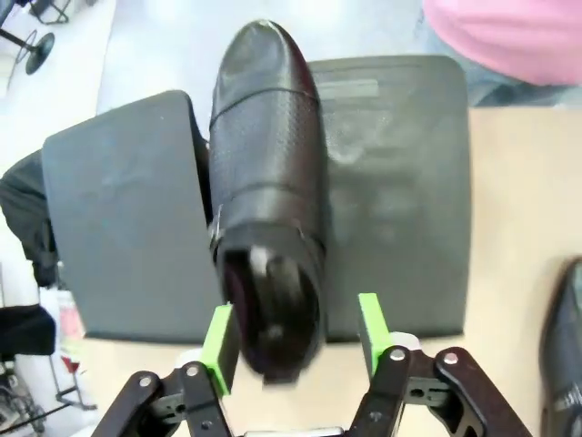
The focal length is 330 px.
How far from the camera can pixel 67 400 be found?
1.330 meters

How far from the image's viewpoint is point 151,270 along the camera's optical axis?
31.1cm

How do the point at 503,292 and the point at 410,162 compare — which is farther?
the point at 503,292

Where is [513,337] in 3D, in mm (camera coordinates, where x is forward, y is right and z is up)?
(312, 259, -133)

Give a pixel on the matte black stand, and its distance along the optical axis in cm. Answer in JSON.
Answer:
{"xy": [399, 182], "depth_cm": 25.7}

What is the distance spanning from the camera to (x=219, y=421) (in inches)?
3.05

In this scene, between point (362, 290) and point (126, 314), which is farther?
point (126, 314)

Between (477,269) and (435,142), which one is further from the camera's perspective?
(477,269)

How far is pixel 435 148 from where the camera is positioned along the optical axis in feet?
0.803

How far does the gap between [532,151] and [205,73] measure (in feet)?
4.608

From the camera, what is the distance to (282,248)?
18.6 centimetres

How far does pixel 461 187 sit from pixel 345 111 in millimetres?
113

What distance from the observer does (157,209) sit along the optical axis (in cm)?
29.5

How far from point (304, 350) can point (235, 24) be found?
5.220 ft

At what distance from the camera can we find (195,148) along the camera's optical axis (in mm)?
282

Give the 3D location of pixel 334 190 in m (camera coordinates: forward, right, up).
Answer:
(0.270, 0.034, 0.027)

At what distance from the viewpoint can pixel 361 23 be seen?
4.087ft

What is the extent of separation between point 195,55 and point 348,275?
1501 mm
